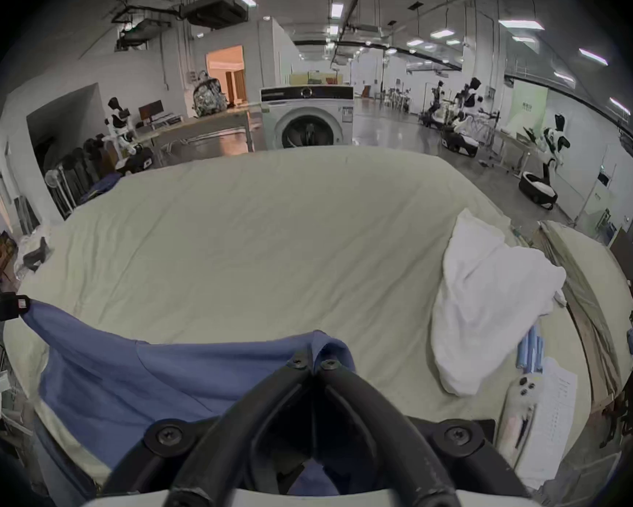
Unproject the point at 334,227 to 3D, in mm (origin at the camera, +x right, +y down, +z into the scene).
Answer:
(37, -52, 413)

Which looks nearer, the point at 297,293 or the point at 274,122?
the point at 297,293

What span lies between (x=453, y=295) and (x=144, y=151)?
172.37 inches

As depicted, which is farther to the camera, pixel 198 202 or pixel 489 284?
pixel 198 202

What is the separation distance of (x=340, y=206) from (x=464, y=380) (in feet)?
1.339

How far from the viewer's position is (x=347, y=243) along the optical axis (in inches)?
14.98

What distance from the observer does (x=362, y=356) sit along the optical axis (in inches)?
9.43

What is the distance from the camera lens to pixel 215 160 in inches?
30.33

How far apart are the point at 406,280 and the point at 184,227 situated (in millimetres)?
489

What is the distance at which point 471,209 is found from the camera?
474 millimetres

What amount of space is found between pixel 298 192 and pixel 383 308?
0.357 meters

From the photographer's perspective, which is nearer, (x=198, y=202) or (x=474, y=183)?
(x=198, y=202)

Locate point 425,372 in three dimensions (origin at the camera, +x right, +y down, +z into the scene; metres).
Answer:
(0.142, 0.152, 0.215)

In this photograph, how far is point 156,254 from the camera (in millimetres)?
371

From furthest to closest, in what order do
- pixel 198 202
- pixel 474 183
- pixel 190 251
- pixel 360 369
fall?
pixel 474 183 > pixel 198 202 > pixel 190 251 > pixel 360 369

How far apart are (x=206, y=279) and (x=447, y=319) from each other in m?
0.389

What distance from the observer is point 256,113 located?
1077mm

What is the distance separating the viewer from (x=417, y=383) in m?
0.207

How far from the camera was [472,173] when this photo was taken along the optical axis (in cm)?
235.3

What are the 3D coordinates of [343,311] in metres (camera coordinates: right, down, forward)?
(0.038, 0.082, 0.287)

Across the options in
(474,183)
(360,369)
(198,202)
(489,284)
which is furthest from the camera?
(474,183)

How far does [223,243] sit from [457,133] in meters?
4.332

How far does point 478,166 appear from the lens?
2.680 m
